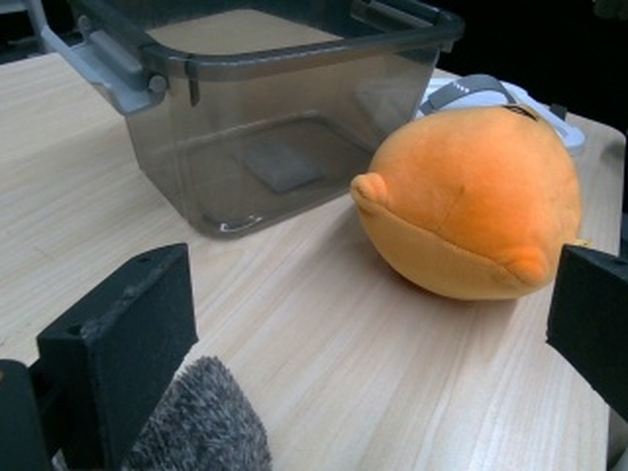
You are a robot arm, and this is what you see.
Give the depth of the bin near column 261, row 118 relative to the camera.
0.242 m.

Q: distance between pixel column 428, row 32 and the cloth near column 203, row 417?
0.259 m.

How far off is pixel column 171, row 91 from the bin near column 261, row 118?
0.049 m.

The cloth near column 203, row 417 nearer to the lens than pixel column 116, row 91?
Yes.

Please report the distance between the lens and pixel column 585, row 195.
0.387 m.

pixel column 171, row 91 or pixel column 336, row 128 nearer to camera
Pixel column 171, row 91.

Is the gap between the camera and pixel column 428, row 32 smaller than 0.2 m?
No.

